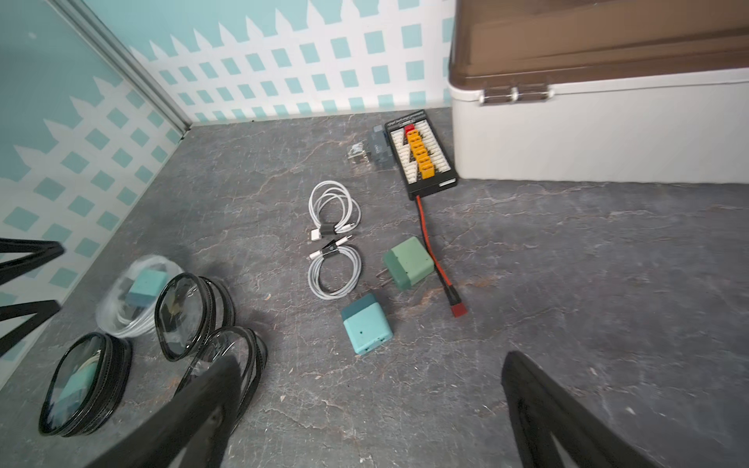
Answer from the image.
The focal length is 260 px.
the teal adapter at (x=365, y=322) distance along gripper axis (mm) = 137
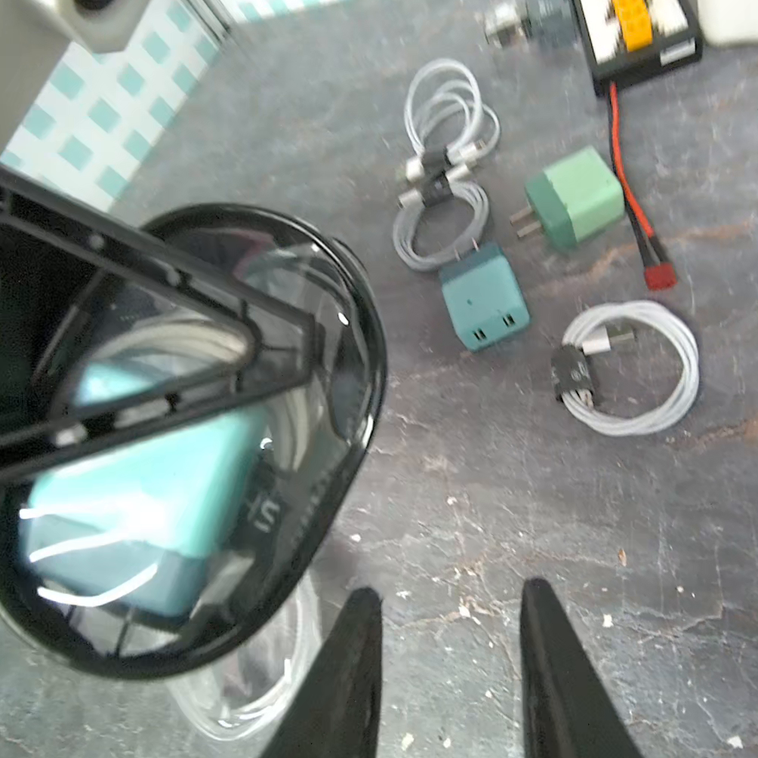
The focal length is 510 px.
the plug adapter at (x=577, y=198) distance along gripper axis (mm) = 227
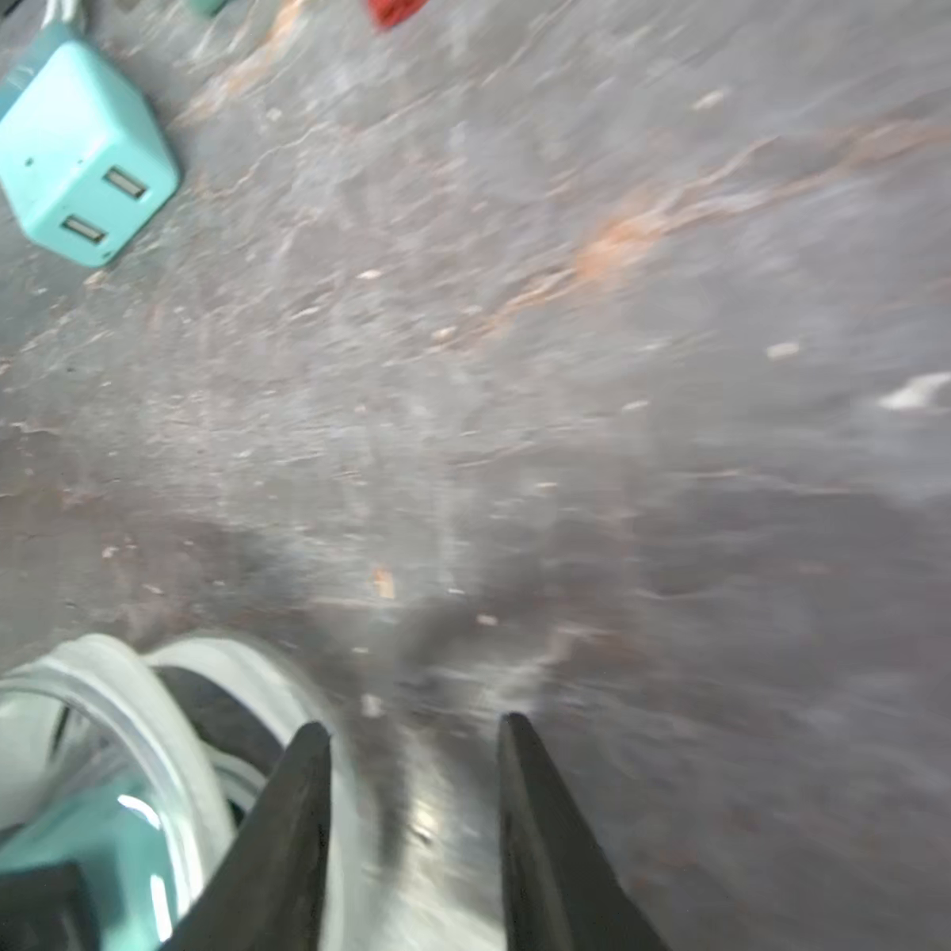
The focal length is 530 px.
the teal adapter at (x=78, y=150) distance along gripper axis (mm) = 92
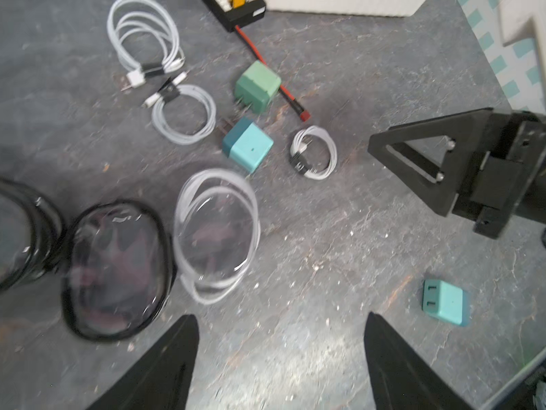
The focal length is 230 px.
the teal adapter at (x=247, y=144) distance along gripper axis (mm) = 186
